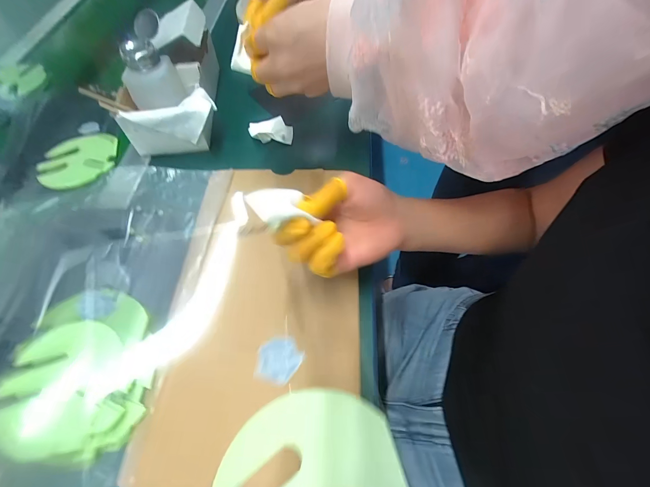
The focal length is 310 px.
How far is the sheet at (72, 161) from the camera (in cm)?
42.6
